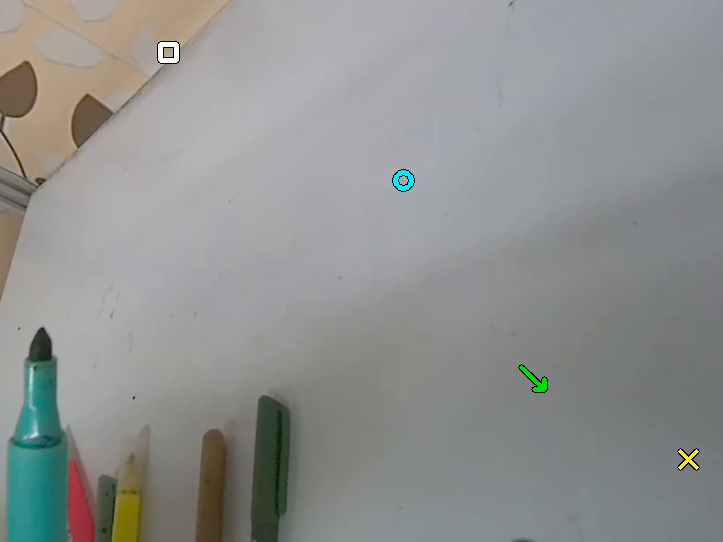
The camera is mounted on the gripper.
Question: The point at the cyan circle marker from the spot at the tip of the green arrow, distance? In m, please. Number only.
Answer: 0.127

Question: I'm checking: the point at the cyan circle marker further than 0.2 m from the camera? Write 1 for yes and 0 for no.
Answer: 1

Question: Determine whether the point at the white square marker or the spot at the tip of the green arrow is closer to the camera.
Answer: spot at the tip of the green arrow

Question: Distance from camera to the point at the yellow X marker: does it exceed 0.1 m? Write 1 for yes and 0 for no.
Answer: 1

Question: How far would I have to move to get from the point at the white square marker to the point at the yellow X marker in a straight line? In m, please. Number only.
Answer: 0.592

